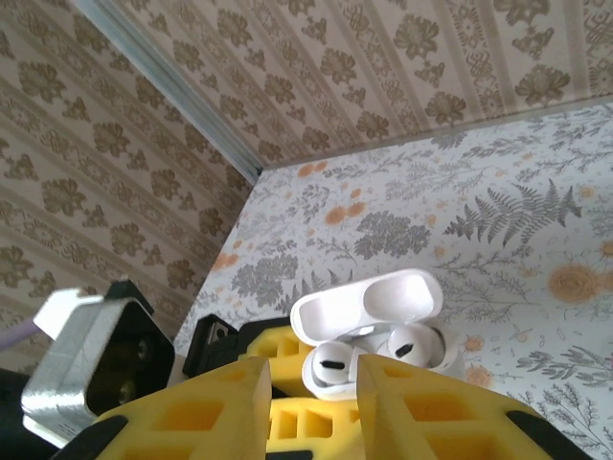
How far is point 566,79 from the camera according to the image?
0.521 m

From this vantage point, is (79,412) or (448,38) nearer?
(79,412)

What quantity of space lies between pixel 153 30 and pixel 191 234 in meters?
0.417

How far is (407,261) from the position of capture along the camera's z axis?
1.710 feet

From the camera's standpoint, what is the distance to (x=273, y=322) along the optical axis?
0.178m

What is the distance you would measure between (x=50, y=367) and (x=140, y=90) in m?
0.768

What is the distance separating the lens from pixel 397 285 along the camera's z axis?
14.1 cm

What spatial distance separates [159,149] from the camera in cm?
78.8

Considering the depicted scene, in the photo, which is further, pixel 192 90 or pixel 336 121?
pixel 192 90

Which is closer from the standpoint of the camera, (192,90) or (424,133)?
(424,133)

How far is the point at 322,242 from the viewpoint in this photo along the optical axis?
0.642 meters

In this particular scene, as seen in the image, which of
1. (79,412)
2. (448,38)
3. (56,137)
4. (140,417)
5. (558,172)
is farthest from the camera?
(56,137)

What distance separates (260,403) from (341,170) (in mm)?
678

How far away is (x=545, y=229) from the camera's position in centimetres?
43.7

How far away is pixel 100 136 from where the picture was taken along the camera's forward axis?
27.49 inches

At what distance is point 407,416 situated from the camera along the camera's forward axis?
62 mm

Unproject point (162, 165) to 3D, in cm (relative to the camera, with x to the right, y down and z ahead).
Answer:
(-31.2, -13.6, 79.1)

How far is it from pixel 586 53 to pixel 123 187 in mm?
782

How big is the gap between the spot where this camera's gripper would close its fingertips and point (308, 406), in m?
0.060

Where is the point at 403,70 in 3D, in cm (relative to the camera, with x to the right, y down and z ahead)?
(15.3, -25.8, 60.3)

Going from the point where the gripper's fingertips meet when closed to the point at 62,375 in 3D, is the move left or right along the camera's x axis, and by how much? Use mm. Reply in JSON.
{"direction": "left", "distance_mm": 78}

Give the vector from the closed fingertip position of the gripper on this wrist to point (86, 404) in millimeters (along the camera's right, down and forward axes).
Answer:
(-68, 17, 17)

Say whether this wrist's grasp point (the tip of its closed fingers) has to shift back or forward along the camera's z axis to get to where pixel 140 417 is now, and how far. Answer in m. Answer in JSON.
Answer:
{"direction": "back", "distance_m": 0.030}

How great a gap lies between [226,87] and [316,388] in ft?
2.475

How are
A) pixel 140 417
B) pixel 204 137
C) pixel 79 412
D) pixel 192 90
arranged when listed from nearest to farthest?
pixel 140 417
pixel 79 412
pixel 192 90
pixel 204 137

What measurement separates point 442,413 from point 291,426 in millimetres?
88

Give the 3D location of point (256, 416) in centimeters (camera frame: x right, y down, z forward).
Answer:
(-1.1, 3.7, 7.4)
